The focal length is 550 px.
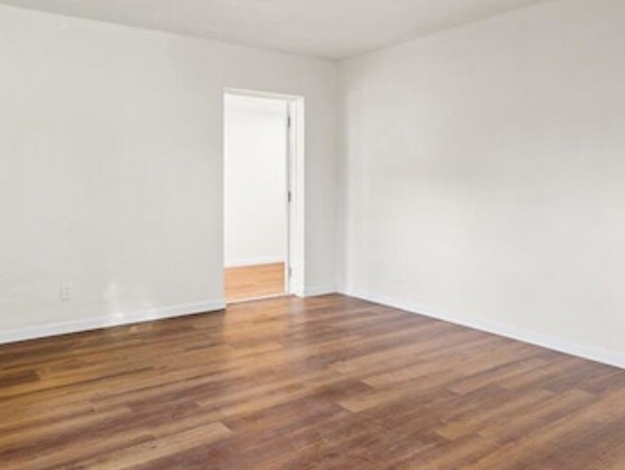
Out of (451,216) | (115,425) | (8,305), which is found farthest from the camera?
(451,216)

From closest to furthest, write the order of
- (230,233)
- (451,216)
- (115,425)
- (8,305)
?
1. (115,425)
2. (8,305)
3. (451,216)
4. (230,233)

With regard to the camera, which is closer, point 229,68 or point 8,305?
point 8,305

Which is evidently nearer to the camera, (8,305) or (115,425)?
(115,425)

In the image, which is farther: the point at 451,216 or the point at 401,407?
the point at 451,216

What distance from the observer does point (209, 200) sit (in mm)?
5015

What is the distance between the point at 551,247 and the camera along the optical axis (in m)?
4.12

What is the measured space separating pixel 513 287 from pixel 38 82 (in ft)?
13.1

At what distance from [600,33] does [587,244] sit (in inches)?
56.0

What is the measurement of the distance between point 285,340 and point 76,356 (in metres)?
1.50

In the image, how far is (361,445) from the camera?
266 cm

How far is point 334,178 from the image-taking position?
5.97 m

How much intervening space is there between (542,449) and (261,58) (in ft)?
13.2

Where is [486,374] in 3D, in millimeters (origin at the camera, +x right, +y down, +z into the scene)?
(1086, 863, 3640)

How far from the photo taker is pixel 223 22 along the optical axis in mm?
4327

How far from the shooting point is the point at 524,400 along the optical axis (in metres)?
3.26

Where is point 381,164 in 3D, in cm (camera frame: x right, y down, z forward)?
(67, -71, 542)

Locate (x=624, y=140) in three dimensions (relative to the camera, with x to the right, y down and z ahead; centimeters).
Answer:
(202, -63, 367)

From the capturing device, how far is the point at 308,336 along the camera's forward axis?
4391 mm

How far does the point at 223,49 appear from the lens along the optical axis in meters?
4.98

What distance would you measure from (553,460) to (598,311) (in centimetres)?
164

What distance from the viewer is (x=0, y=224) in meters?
3.93

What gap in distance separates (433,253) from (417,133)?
43.1 inches
